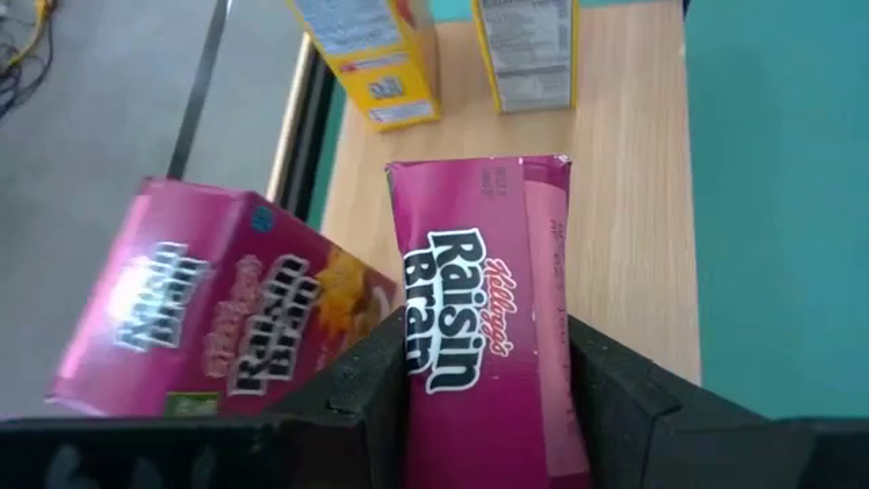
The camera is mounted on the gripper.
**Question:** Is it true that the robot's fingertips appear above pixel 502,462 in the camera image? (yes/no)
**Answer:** Yes.

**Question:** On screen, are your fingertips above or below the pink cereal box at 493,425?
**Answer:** Above.

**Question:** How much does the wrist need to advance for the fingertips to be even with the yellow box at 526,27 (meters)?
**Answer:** 0.11m.

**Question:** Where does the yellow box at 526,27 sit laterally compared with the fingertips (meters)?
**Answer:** 0.03m to the right.

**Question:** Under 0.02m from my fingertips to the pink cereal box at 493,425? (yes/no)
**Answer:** No.

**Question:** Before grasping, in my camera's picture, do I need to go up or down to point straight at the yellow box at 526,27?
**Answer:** Up.

